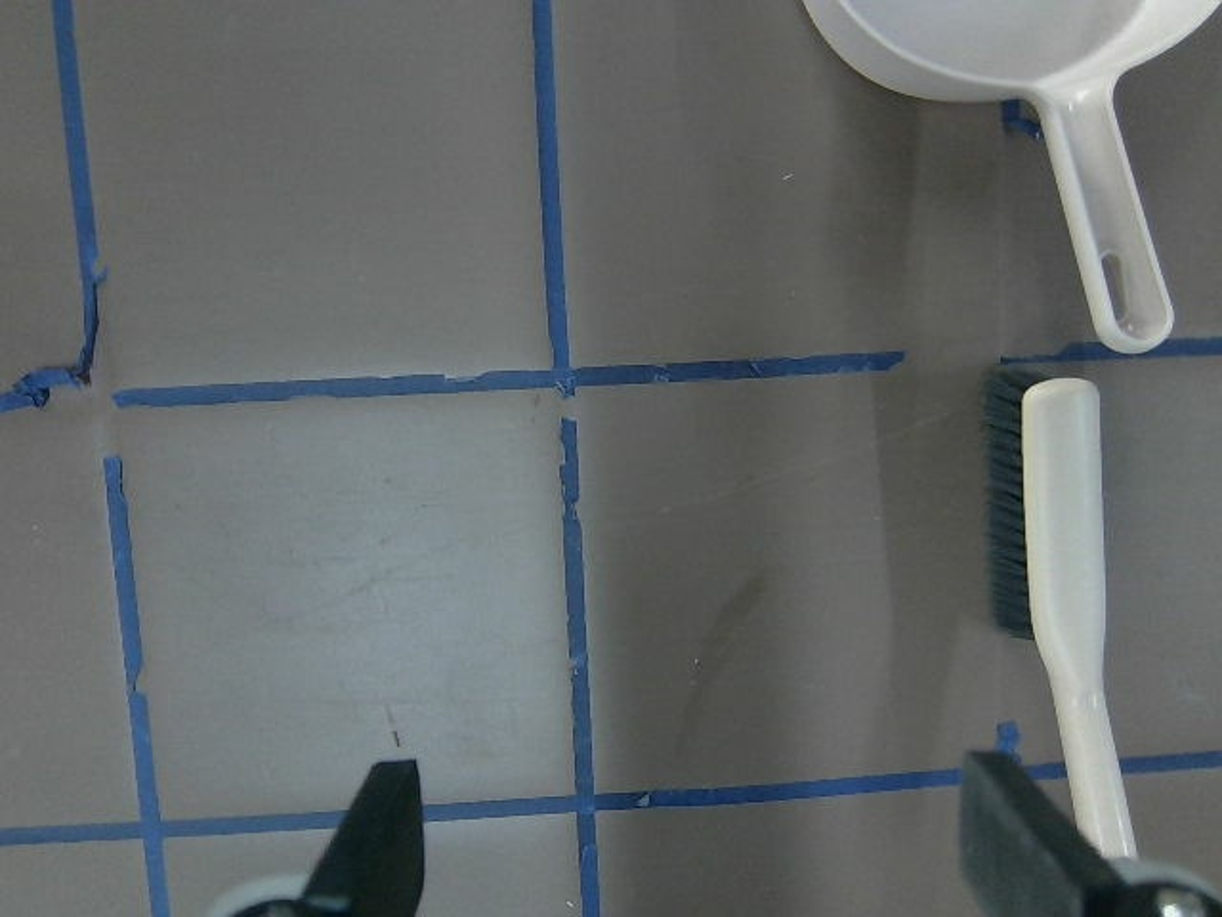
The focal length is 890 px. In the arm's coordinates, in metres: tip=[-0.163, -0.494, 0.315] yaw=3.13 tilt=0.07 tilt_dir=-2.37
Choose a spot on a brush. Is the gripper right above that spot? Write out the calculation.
Brush: at (1045, 469)
Going straight down, the gripper lands at: (615, 530)
Gap right in the image ≈ 0.208 m
Gap up in the image ≈ 0.031 m
Image right, in the arm's axes = (cos(yaw), sin(yaw)) = (cos(3.13), sin(3.13)) = (-1.000, 0.012)
Image up, in the arm's axes = (-sin(yaw), cos(yaw)) = (-0.012, -1.000)
Move = gap right × image right + gap up × image up = 0.208 × (-1.000, 0.012) + 0.031 × (-0.012, -1.000) = (-0.208, -0.029) m
New position = tip + move = (-0.163, -0.494) + (-0.208, -0.029) = (-0.371, -0.523) m
Length of the move = √((-0.208)² + (-0.029)²) = 0.210 m
Lined up (within 0.02 m)? 0.210 ≥ 0.02, so no
